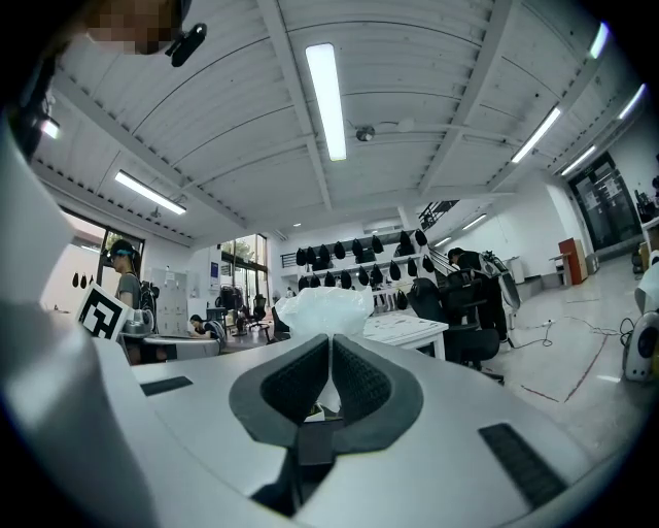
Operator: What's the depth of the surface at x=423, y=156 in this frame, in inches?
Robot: 80.5 in from the camera.
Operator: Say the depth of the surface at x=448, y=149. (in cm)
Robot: I'd estimate 165.8 cm.
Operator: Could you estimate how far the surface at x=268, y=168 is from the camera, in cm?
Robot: 201.4 cm or so.
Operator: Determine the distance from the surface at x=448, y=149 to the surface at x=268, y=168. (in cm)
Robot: Approximately 264.0 cm.
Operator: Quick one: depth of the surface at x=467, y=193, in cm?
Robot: That's 265.7 cm.
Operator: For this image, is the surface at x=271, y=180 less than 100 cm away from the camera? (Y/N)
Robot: N
